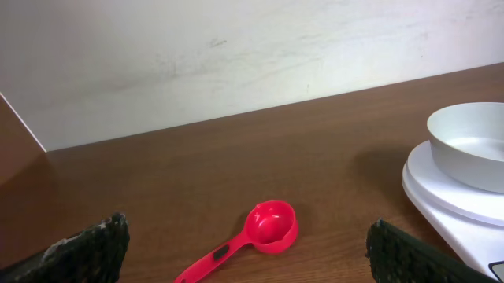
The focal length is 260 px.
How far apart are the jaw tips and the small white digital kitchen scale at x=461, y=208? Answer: 24.7cm.
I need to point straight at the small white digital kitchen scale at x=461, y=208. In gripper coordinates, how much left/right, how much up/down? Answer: Right 19.8cm, down 9.0cm.
